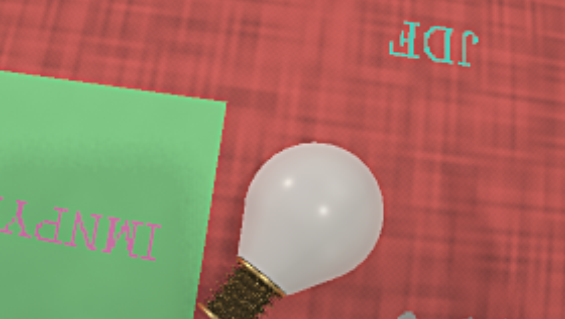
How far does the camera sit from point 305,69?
167 mm

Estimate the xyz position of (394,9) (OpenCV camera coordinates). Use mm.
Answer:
(31, -41, 173)

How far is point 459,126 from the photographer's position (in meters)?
0.166

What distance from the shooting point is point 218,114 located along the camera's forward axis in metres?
0.163

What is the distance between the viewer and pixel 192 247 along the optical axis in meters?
0.155

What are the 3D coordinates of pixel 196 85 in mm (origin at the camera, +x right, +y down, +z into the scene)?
(-22, -19, 164)

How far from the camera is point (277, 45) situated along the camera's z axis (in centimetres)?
16.8

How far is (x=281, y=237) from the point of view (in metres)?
0.130

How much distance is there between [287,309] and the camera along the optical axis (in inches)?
6.03

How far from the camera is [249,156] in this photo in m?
0.161

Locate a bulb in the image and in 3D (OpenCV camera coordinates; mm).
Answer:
(297,231), at (3, 14, 129)
